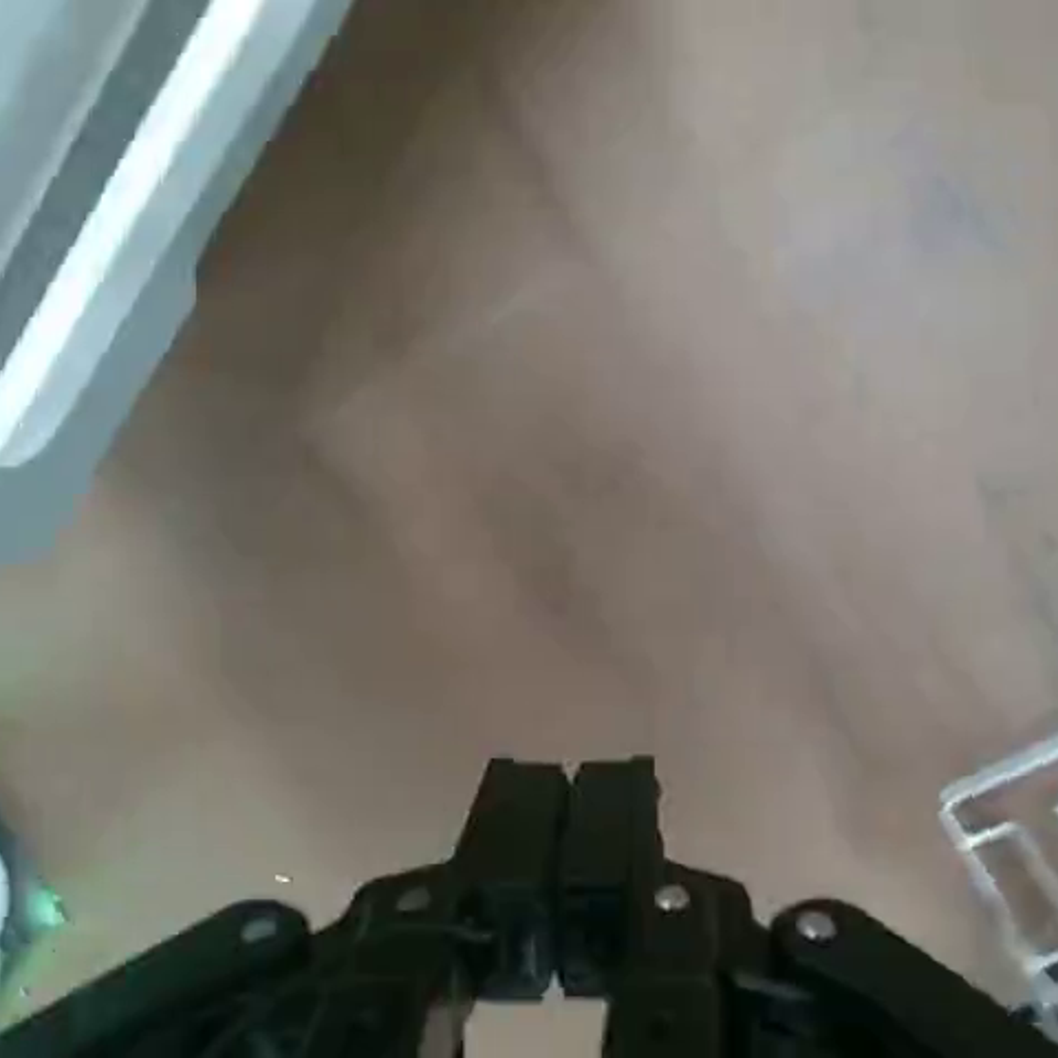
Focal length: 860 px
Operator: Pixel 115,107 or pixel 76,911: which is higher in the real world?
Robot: pixel 115,107
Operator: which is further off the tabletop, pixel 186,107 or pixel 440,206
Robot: pixel 186,107
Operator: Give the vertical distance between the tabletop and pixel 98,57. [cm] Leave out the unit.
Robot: 24.4
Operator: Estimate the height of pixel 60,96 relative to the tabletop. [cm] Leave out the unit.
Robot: 24.7
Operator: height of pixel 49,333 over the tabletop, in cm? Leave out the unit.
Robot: 25.8
